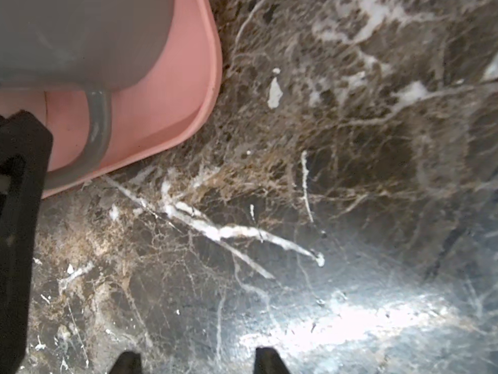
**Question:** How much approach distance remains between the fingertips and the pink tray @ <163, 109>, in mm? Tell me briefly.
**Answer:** Roughly 101 millimeters.

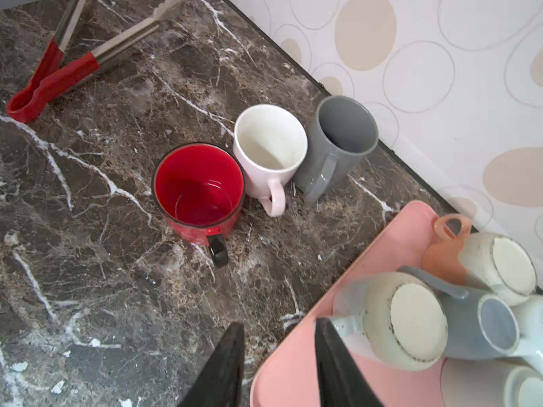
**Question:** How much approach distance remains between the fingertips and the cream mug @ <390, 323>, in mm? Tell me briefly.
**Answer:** Roughly 80 millimeters.

